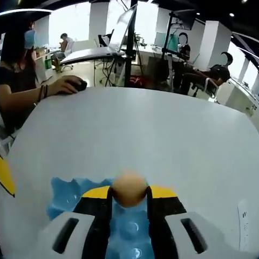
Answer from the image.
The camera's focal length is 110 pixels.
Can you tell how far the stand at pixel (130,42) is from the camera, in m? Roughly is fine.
0.46 m.
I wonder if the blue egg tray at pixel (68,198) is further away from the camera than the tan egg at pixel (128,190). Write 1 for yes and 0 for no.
1
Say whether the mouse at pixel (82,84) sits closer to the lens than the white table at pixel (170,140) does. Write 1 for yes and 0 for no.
0
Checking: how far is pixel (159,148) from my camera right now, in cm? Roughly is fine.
24 cm.
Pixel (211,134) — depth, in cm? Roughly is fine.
29 cm.
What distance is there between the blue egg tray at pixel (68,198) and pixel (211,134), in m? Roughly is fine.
0.39 m.
